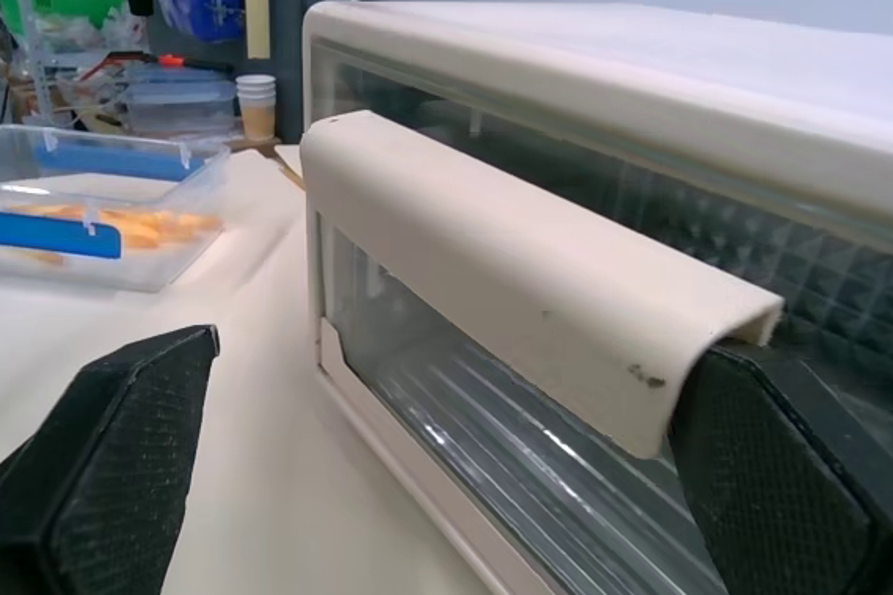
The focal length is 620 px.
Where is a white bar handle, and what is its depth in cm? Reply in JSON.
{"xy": [506, 270], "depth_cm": 11.2}
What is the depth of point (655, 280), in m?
0.092
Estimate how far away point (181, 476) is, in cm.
8.6
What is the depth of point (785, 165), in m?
0.109
